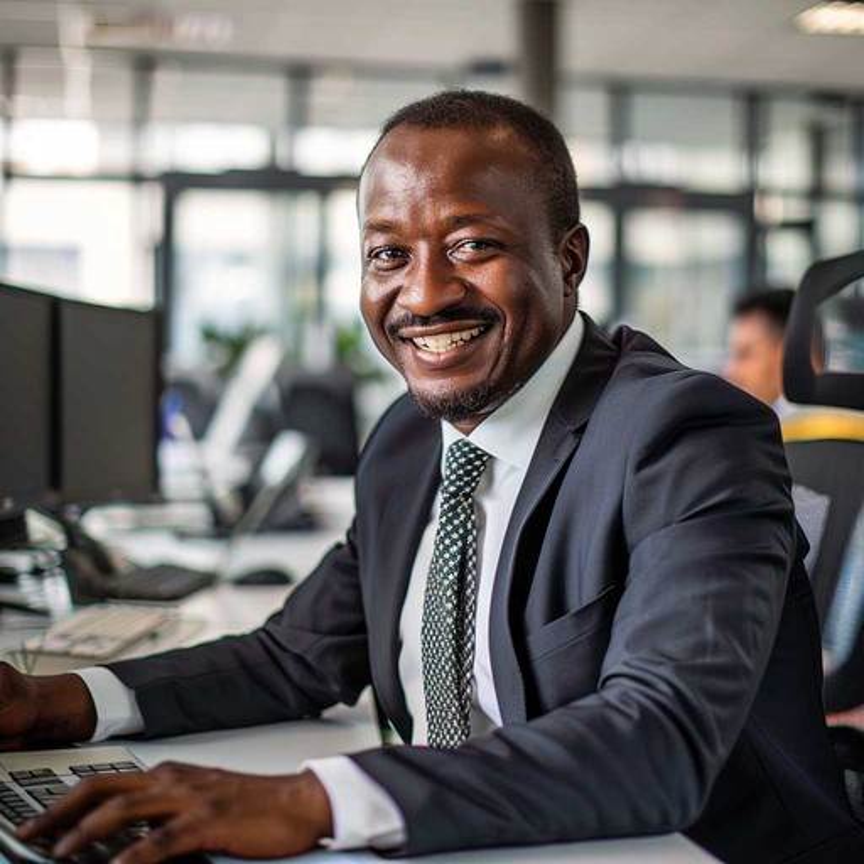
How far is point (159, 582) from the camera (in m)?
2.27
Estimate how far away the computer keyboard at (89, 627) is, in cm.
176.5
